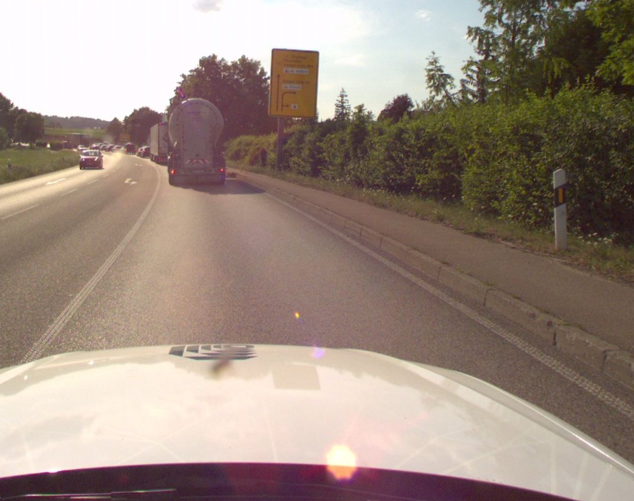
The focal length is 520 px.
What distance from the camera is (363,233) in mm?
9405

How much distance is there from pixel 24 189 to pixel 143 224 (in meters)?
11.5

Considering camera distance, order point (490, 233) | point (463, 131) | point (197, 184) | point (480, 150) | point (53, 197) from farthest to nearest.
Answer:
1. point (197, 184)
2. point (53, 197)
3. point (463, 131)
4. point (480, 150)
5. point (490, 233)

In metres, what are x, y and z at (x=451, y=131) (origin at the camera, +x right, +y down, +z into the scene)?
(3.01, -2.77, 12.75)

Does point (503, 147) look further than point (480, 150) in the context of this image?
No

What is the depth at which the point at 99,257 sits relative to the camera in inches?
282

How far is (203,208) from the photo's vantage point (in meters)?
13.6

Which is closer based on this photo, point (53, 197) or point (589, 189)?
point (589, 189)

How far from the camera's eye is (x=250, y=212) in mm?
12762

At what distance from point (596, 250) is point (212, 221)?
6725mm

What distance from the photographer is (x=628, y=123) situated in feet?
24.1

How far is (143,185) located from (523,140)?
16.5 m

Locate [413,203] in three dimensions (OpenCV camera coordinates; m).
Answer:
(2.11, -1.13, 12.88)

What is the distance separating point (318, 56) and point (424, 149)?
14.9 meters

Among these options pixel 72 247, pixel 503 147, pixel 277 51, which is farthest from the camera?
pixel 277 51

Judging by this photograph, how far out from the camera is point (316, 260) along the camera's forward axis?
24.7ft

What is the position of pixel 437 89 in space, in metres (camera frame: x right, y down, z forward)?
(4.06, -5.52, 18.66)

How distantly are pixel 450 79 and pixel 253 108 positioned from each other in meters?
39.9

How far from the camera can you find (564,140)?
8549mm

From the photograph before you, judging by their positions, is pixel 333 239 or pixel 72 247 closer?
pixel 72 247

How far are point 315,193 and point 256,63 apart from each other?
46.5m

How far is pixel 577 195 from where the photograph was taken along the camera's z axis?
8.61m

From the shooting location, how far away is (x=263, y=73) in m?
60.1
